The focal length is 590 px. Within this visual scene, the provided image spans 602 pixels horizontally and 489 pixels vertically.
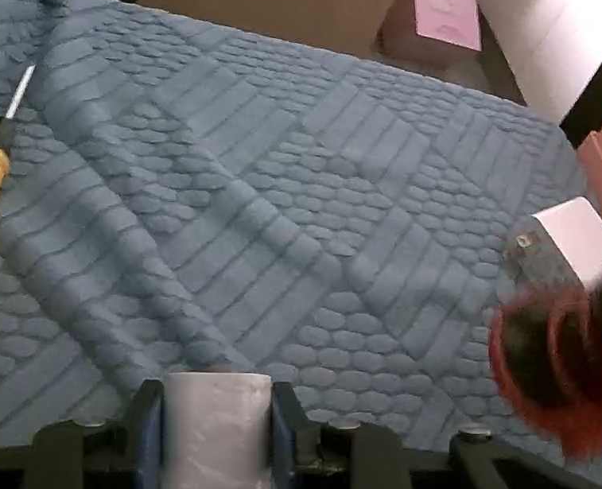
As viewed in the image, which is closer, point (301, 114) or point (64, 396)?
point (64, 396)

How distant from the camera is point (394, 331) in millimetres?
257

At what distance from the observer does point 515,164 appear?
0.36 m

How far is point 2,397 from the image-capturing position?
0.610ft

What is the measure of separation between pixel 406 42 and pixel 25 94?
960 millimetres

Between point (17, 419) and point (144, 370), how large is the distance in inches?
1.97

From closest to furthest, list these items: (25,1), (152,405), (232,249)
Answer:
(152,405) < (232,249) < (25,1)

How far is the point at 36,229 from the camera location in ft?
0.75

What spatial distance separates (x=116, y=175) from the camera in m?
0.26

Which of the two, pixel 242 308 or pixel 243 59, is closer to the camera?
pixel 242 308

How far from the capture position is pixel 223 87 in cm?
31.5

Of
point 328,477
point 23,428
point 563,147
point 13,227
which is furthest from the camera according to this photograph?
point 563,147

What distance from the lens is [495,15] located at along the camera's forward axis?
1.26 metres

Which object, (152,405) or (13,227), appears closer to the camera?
(152,405)

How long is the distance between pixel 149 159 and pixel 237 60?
0.323ft

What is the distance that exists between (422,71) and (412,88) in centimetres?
85.0

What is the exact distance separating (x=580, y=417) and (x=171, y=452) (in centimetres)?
13.8

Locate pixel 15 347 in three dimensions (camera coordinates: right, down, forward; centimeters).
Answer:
(-10.4, 3.8, 19.8)

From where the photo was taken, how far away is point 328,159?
11.98 inches

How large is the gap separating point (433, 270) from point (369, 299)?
43 millimetres

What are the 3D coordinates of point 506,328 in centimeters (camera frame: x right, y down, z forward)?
(7.3, 2.9, 19.9)

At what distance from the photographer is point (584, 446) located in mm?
188

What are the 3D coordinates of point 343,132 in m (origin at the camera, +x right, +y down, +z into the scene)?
(0.024, -0.061, 0.323)
